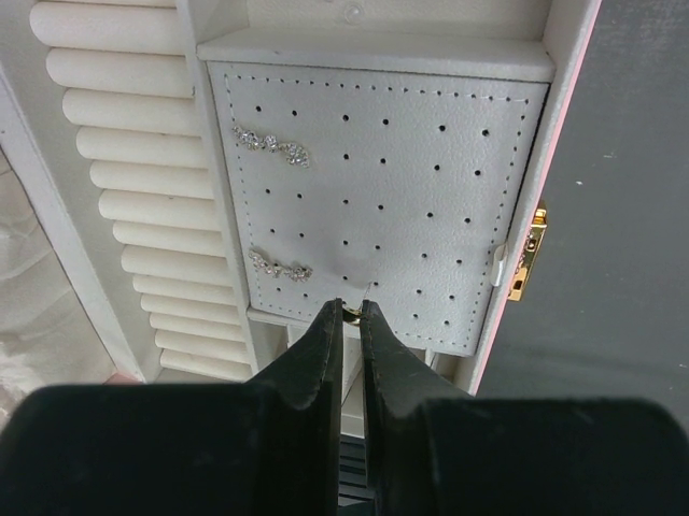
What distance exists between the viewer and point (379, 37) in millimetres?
128

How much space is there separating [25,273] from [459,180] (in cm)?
17.5

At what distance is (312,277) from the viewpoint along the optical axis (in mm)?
164

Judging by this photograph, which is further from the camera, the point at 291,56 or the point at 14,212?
the point at 14,212

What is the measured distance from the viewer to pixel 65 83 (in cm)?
14.5

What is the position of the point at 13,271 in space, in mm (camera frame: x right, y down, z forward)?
(-134, 5, 166)

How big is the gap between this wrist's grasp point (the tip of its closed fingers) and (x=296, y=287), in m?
0.031

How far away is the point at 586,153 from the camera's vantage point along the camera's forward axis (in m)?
0.187

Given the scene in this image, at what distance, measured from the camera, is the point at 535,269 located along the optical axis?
0.228 metres

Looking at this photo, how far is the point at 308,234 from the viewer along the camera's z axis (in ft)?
0.502

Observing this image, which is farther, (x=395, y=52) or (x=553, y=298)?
(x=553, y=298)

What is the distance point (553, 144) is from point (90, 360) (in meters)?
0.229

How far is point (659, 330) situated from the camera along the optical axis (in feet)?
0.772

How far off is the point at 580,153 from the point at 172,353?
0.228m

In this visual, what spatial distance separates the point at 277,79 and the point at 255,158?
28 millimetres

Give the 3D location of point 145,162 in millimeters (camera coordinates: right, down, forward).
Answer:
(-77, -36, 158)

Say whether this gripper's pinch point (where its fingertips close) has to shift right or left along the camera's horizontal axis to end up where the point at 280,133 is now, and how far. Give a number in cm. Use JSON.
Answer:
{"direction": "left", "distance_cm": 2.3}

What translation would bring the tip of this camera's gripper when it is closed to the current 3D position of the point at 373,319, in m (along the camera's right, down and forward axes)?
(0.006, -0.002, -0.028)

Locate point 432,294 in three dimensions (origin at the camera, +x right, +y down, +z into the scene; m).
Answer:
(0.030, 0.013, 0.154)

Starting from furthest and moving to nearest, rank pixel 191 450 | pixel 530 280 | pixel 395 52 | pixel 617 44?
pixel 530 280, pixel 617 44, pixel 395 52, pixel 191 450

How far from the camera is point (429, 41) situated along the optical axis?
124 millimetres

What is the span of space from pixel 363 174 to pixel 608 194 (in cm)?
13.3

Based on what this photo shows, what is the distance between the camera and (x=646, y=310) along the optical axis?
22.9 cm

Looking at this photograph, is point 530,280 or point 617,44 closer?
point 617,44

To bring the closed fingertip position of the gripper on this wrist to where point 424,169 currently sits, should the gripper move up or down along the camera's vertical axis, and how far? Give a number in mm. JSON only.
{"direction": "up", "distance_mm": 46}

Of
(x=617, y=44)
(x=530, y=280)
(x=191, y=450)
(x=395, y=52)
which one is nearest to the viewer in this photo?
(x=191, y=450)

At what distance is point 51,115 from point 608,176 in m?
0.229
